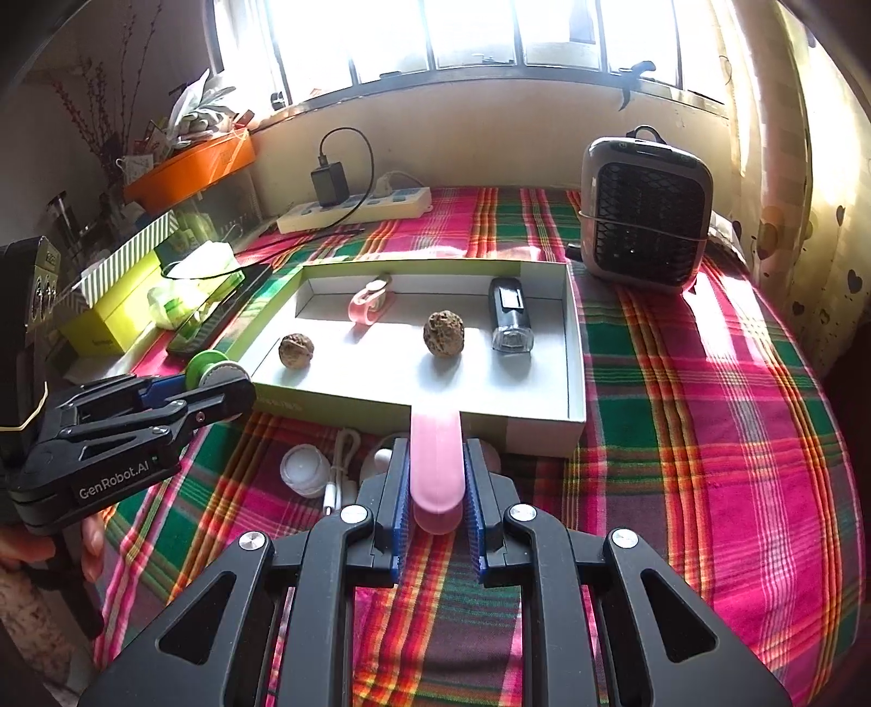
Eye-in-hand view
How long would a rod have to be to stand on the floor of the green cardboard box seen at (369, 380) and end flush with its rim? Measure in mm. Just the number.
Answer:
35
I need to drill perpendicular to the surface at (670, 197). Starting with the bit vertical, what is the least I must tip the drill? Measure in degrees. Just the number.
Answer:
83
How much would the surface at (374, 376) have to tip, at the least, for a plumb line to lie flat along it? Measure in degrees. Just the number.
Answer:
90
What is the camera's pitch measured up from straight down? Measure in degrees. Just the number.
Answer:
47
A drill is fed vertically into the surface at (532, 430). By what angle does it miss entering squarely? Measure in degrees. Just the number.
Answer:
89
